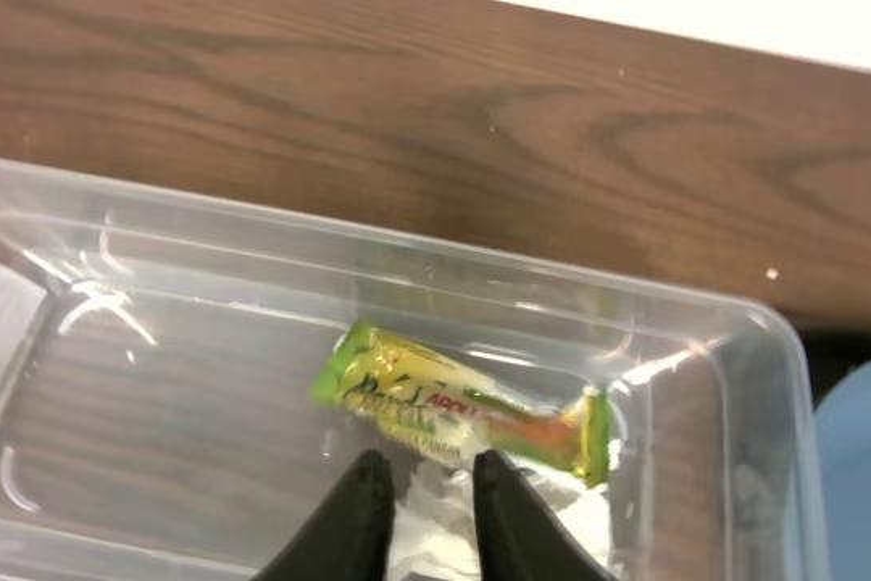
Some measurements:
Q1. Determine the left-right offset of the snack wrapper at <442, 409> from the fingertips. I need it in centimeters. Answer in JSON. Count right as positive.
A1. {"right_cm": 0.8}

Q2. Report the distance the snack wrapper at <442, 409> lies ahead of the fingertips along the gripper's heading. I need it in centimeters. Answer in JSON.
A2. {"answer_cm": 11.8}

